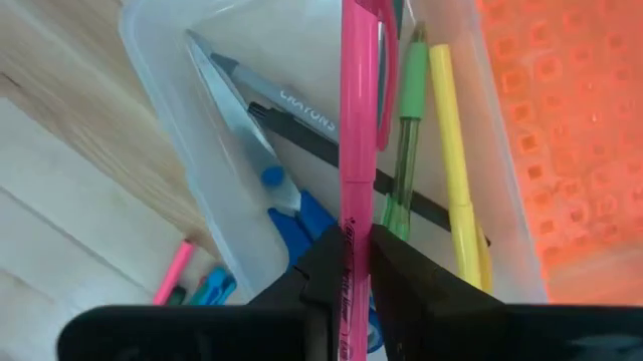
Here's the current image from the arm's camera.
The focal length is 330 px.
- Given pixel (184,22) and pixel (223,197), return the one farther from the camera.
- Pixel (223,197).
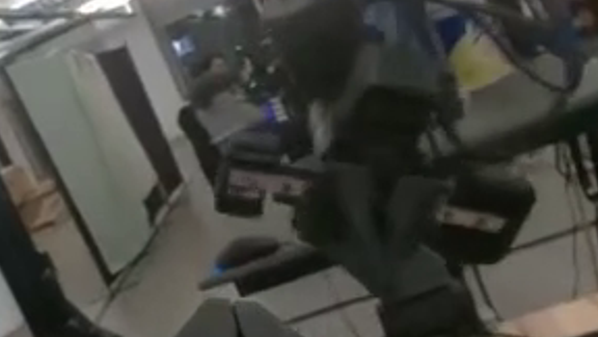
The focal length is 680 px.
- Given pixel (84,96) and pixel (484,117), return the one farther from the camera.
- Pixel (84,96).
